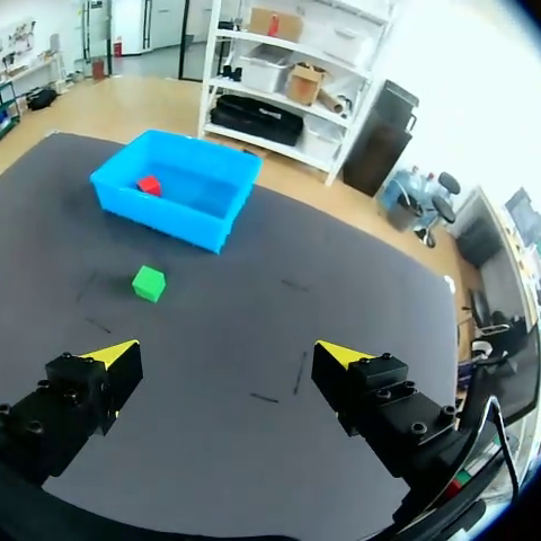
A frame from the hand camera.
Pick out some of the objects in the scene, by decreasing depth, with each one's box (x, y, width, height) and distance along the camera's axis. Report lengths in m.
white metal shelf: [204, 123, 126, 49]; 1.620 m
black bag: [211, 95, 92, 50]; 1.565 m
black trash can: [388, 193, 35, 39]; 1.493 m
white metal shelf: [210, 78, 143, 49]; 1.259 m
cardboard box: [286, 63, 40, 43]; 1.098 m
blue plastic bin: [90, 130, 171, 124]; 0.415 m
red cube: [138, 175, 23, 21]; 0.355 m
green cube: [132, 266, 34, 37]; 0.272 m

